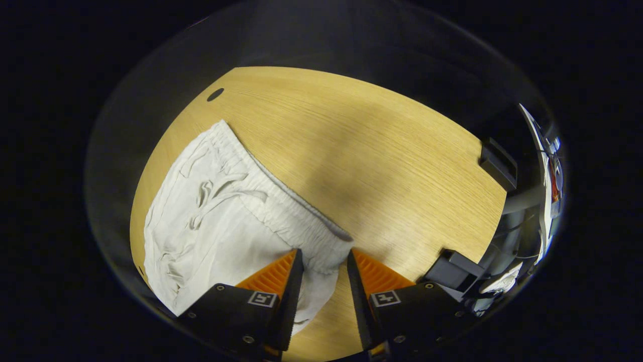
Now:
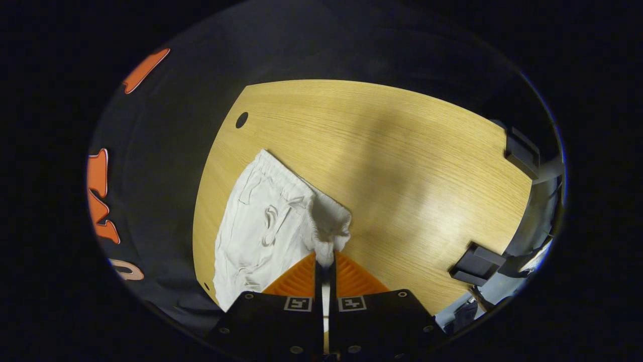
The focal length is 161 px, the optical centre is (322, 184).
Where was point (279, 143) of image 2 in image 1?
[241, 116]
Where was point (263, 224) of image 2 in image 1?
[195, 202]
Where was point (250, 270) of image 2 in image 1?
[173, 257]
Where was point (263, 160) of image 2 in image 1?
[218, 130]
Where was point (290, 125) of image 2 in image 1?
[259, 102]
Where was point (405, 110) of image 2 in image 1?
[383, 106]
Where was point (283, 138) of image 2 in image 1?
[247, 112]
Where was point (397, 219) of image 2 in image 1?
[357, 212]
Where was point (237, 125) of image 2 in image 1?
[208, 99]
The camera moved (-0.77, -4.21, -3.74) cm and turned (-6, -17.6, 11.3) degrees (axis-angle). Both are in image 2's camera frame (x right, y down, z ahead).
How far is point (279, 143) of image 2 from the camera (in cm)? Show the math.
In image 1: (241, 116)
Lens distortion: too large to triangulate
Depth by eye ≈ 27.1 cm
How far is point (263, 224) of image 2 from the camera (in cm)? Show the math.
In image 1: (195, 202)
Lens distortion: too large to triangulate
Depth by eye ≈ 25.1 cm
